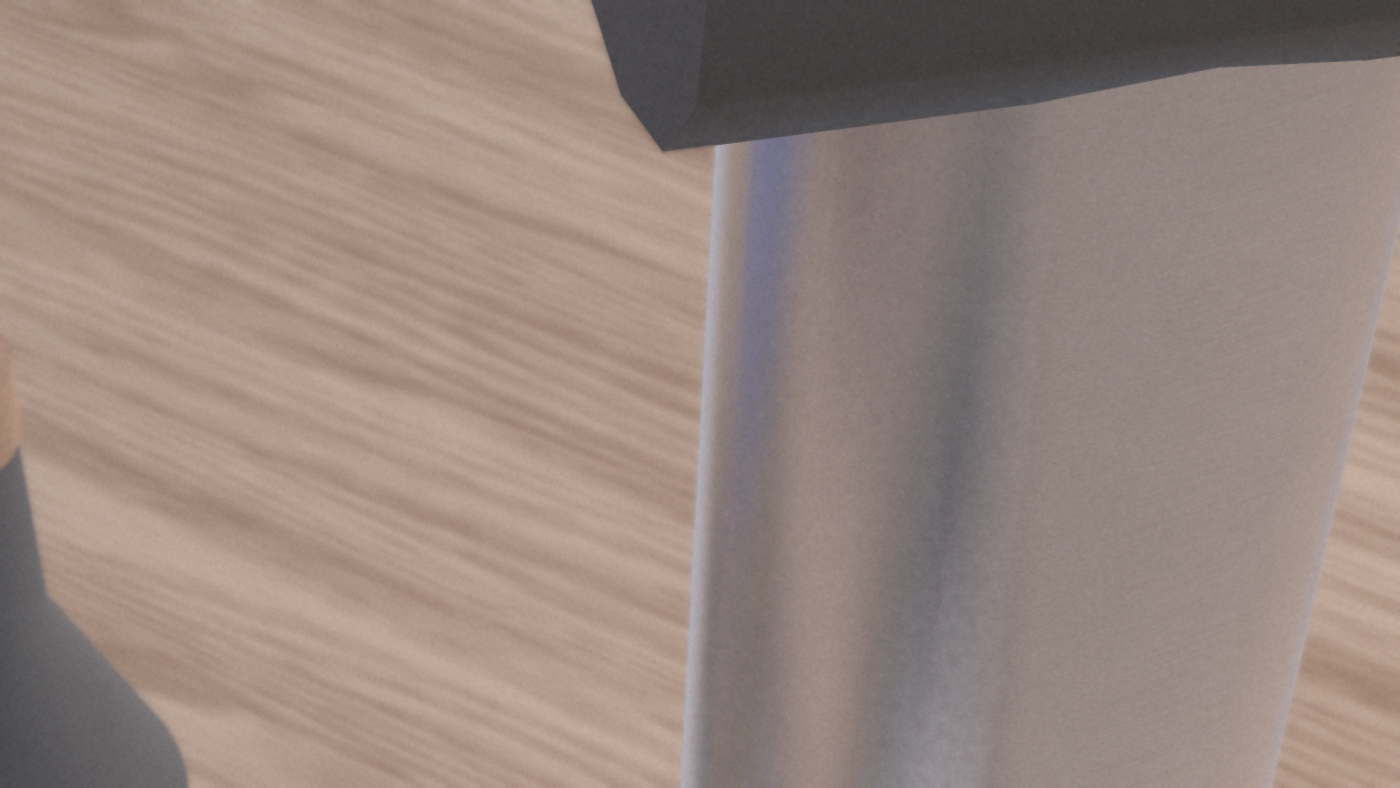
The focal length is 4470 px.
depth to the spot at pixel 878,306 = 0.413m.
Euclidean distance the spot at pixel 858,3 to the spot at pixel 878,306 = 0.065m.
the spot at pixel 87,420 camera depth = 2.179m.
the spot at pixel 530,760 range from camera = 2.024m.
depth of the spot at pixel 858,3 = 0.353m.
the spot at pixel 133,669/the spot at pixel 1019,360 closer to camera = The spot at pixel 1019,360.
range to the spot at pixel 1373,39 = 0.379m.
